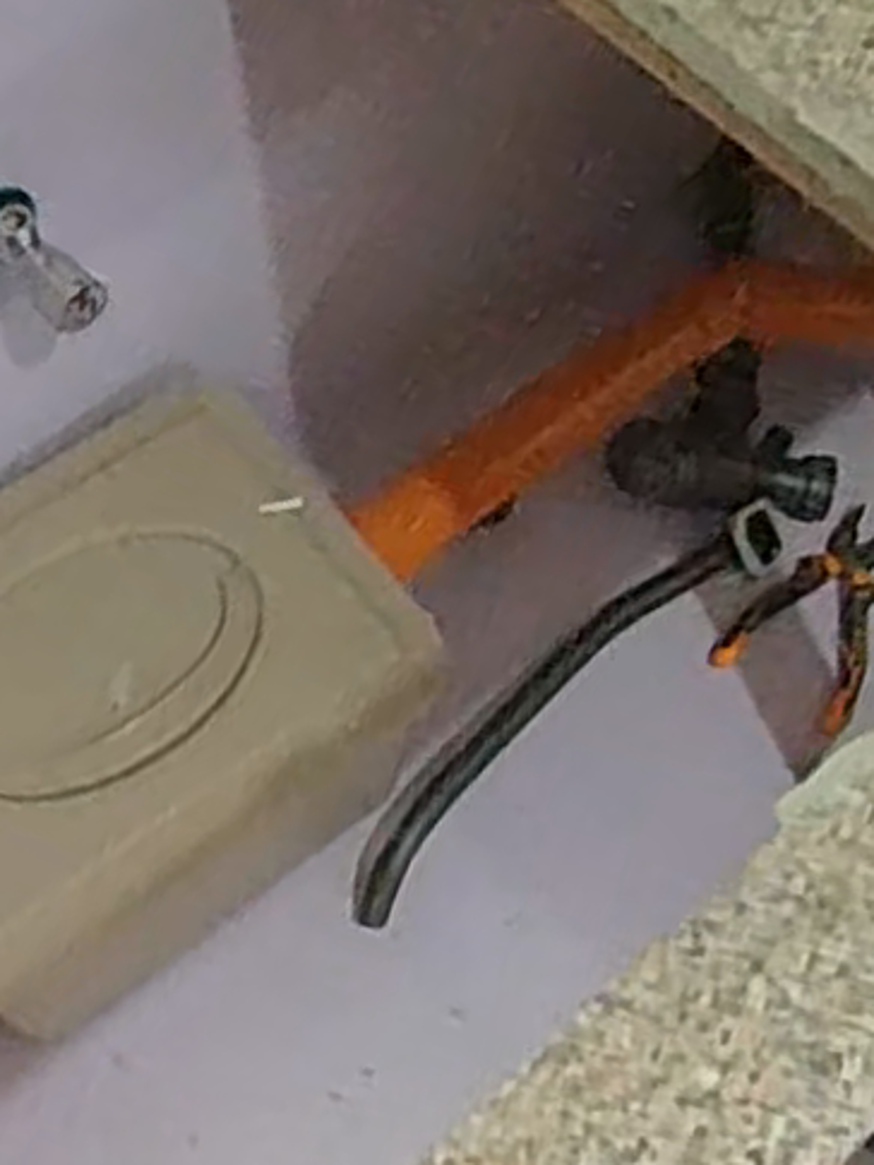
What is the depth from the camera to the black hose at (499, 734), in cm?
118.4
